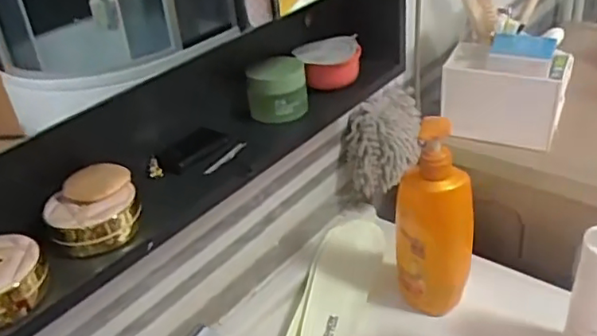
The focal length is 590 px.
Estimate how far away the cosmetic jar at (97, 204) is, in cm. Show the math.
Endpoints: (42, 210), (141, 210)
Physical span ≈ 8.0 cm
Span in the image = 141 - 42 = 99 px
Distance from the camera = focal length * physical span / span in the image = 590 * 8.0 / 99 = 47.7 cm
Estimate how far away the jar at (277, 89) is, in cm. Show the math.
Endpoints: (276, 56), (276, 123)
Physical span ≈ 7.1 cm
Span in the image = 123 - 56 = 67 px
Distance from the camera = focal length * physical span / span in the image = 590 * 7.1 / 67 = 62.5 cm
